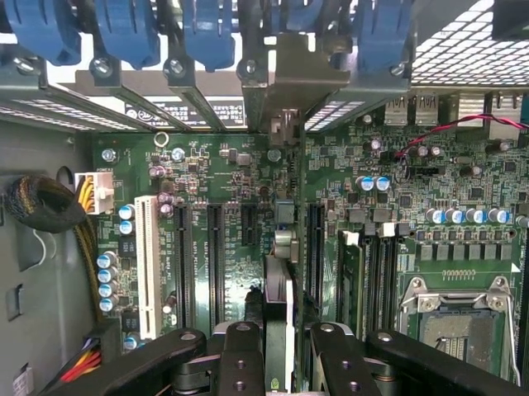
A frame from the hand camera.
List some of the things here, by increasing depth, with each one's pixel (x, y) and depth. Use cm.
- blue plastic latch: [128, 31]; 7.4 cm
- blue plastic latch: [46, 28]; 7.4 cm
- blue plastic latch: [383, 30]; 7.5 cm
- blue plastic latch: [209, 41]; 7.8 cm
- blue plastic latch: [301, 17]; 7.9 cm
- red and black wire: [485, 116]; 14.5 cm
- white power connector: [102, 193]; 18.1 cm
- white PCI slot: [145, 208]; 18.8 cm
- blue cylindrical capacitor: [104, 275]; 19.5 cm
- blue cylindrical capacitor: [364, 183]; 19.5 cm
- blue cylindrical capacitor: [109, 258]; 19.6 cm
- black expansion slot: [316, 212]; 19.7 cm
- black expansion slot: [249, 211]; 19.9 cm
- black expansion slot: [215, 212]; 19.9 cm
- black expansion slot: [183, 263]; 20.2 cm
- green motherboard: [429, 248]; 20.3 cm
- black expansion slot: [389, 264]; 20.5 cm

